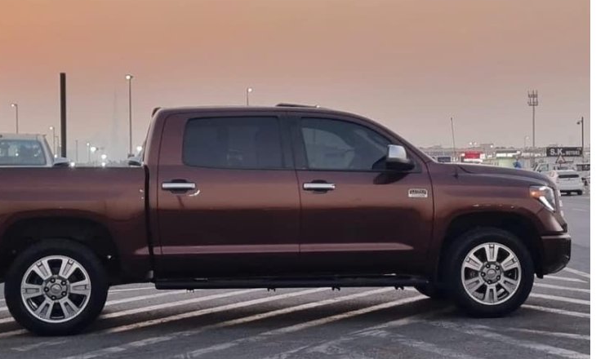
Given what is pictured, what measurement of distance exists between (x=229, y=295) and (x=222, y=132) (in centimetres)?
269

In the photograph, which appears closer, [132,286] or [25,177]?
[25,177]

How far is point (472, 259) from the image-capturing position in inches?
355

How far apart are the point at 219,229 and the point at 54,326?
5.32 feet

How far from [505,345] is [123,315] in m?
3.66

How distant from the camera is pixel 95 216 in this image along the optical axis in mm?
8336

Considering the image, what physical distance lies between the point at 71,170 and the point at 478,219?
3706mm

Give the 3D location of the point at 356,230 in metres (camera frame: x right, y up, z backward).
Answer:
(0.43, -0.45, -8.77)

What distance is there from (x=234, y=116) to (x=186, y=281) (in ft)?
5.12

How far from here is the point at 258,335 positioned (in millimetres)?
8201

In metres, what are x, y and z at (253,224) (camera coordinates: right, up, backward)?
(-0.47, -0.40, -8.61)

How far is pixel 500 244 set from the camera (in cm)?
907

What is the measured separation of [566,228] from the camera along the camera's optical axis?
30.4ft

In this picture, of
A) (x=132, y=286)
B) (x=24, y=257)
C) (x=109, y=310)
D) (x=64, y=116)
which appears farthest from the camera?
(x=64, y=116)

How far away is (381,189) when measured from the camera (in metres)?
8.87

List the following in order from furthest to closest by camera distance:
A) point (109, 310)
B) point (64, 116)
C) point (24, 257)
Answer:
point (64, 116)
point (109, 310)
point (24, 257)

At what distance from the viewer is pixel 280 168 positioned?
879 centimetres

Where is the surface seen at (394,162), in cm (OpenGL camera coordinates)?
(78, 15, -892)

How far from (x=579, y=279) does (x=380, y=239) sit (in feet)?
14.5

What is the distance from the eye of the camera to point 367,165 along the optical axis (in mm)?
9009

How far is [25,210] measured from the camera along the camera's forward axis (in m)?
8.26

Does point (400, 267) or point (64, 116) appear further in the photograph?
point (64, 116)
